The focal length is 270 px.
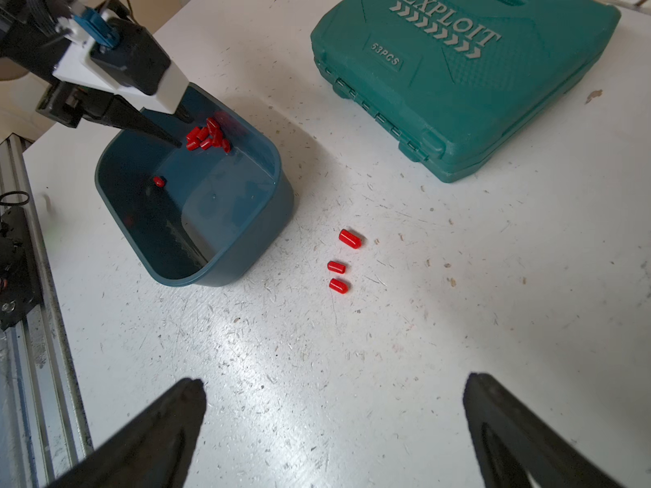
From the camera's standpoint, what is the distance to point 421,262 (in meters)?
0.256

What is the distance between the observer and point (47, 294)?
1.236 feet

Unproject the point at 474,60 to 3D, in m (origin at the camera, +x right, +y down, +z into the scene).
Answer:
(0.135, -0.155, 0.244)

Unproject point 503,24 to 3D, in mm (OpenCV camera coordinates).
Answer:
(164, -188, 246)

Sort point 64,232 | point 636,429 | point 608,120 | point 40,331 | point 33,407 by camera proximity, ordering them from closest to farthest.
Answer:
point 636,429 < point 608,120 < point 33,407 < point 40,331 < point 64,232

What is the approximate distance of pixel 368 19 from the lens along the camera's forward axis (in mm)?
294

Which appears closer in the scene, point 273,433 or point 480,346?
point 480,346

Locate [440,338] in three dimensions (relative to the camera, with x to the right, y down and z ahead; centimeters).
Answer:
(9.8, 7.5, 23.3)

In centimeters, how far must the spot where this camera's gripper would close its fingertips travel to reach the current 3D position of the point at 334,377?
16.4

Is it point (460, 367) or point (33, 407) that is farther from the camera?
point (33, 407)

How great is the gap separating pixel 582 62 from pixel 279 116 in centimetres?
31.1

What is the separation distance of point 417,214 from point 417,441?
0.599ft

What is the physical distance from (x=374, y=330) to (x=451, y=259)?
92mm

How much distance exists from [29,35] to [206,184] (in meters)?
0.183

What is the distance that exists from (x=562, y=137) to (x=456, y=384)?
235 millimetres

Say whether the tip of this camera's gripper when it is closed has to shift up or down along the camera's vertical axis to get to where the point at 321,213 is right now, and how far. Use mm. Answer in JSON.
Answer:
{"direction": "up", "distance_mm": 80}

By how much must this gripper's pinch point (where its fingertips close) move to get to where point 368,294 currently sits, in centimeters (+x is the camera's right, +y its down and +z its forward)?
(4.0, -0.5, 16.5)

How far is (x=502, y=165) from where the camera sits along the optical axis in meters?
0.262

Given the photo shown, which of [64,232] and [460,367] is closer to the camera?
[460,367]

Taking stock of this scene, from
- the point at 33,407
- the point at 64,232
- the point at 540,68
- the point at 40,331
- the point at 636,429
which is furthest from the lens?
the point at 64,232

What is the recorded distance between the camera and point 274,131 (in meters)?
0.357

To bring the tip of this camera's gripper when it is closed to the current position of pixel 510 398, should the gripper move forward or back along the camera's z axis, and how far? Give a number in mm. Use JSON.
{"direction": "back", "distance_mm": 19}

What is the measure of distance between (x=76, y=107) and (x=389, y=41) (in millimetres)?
295

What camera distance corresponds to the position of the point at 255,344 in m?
0.276

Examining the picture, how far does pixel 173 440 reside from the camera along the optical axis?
8.4 cm

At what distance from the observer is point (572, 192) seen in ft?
0.782

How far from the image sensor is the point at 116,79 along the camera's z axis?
19.9 cm
